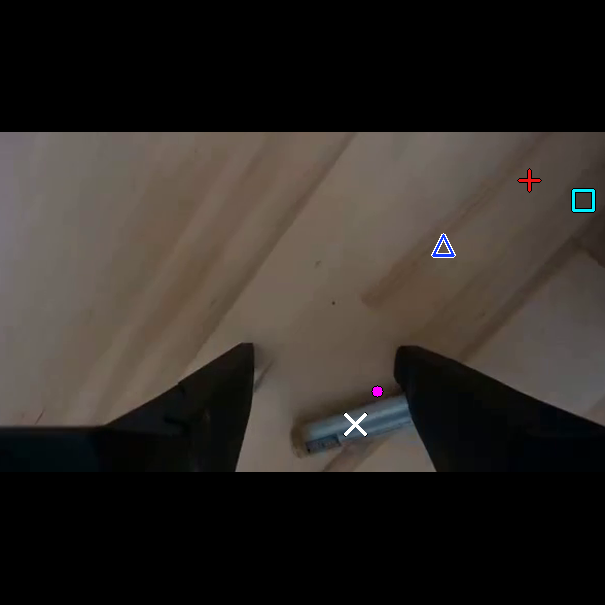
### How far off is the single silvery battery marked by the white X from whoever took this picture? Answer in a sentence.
From the viewpoint of this photo, the single silvery battery marked by the white X is 10.1 cm away.

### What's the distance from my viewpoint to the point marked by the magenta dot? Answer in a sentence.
The depth of the point marked by the magenta dot is 10.1 cm.

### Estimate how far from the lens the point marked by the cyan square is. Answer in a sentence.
The camera is separated from the point marked by the cyan square by 8.5 cm.

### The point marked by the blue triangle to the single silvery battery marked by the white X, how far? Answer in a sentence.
The estimated distance from the single silvery battery marked by the white X to the point marked by the blue triangle is 5.8 cm.

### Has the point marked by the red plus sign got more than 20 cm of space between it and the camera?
Nope.

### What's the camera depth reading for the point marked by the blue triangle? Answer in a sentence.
The distance from the camera to the point marked by the blue triangle is 9.0 cm.

